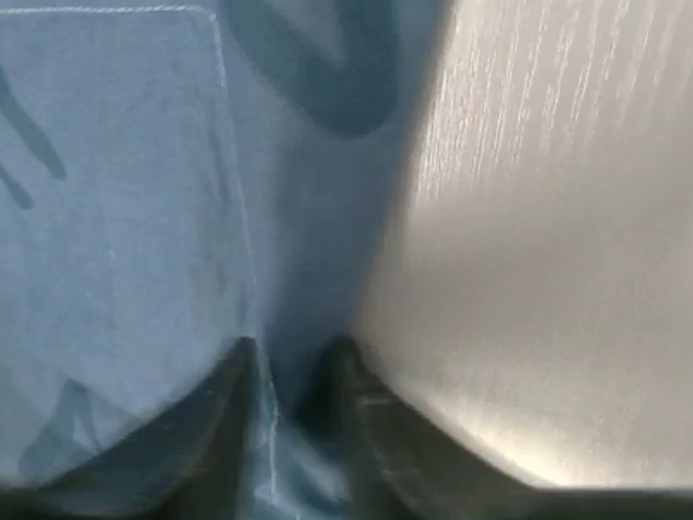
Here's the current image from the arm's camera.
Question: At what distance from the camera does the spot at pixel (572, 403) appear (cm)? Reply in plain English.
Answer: From the lens, the spot at pixel (572, 403) is about 12.2 cm away.

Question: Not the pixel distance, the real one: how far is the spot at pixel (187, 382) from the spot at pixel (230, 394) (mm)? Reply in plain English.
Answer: The Euclidean distance from the spot at pixel (187, 382) to the spot at pixel (230, 394) measures 72 mm.

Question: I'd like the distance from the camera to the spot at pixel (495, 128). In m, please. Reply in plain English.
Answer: The depth of the spot at pixel (495, 128) is 0.105 m.

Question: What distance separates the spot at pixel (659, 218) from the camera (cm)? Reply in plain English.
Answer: From the viewpoint of this photo, the spot at pixel (659, 218) is 10.0 cm away.

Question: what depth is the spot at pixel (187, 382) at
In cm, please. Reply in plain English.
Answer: The depth of the spot at pixel (187, 382) is 17.3 cm.

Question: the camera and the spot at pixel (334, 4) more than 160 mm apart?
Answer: no

